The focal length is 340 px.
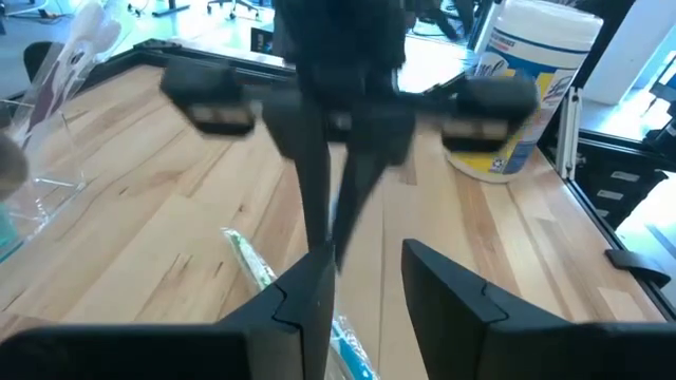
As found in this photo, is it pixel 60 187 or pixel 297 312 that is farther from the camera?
pixel 60 187

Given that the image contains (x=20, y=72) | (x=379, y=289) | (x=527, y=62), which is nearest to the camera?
(x=379, y=289)

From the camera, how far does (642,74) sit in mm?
3406

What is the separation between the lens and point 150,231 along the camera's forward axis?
30.1 cm

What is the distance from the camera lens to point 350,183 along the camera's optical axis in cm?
16.3

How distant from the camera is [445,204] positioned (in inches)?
16.04

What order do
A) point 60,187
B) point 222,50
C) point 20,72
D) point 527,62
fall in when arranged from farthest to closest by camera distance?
point 20,72 > point 222,50 > point 527,62 > point 60,187

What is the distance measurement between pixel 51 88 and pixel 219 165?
0.539 ft

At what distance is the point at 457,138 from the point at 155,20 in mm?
4110

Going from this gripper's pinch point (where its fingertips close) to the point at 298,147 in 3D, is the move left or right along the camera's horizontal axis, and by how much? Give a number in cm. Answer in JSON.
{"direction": "left", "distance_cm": 3.0}

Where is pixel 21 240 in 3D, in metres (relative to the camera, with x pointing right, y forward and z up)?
(-0.255, 0.271, -0.038)

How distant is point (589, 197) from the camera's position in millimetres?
626

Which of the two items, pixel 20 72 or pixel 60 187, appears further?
pixel 20 72

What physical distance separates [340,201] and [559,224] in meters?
0.368

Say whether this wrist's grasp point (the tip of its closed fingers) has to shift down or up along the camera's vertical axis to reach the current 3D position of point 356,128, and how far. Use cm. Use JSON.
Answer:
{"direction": "up", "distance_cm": 5.0}

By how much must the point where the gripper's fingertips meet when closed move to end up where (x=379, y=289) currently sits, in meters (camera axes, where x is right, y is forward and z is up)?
(0.024, 0.183, -0.064)

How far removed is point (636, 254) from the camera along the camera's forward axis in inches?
14.70

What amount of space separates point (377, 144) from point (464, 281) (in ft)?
0.325

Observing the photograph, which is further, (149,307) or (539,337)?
(149,307)

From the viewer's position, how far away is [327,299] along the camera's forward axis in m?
0.086

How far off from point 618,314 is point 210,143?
0.471 m

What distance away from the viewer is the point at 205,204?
34.1 cm

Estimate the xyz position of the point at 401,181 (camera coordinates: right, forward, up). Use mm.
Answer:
(78, 433, 15)

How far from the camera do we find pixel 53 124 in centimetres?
28.5

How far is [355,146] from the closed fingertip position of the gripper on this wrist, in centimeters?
6.9

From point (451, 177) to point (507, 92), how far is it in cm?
31.5

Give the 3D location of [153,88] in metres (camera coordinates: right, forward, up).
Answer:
(-0.292, 0.531, 0.164)
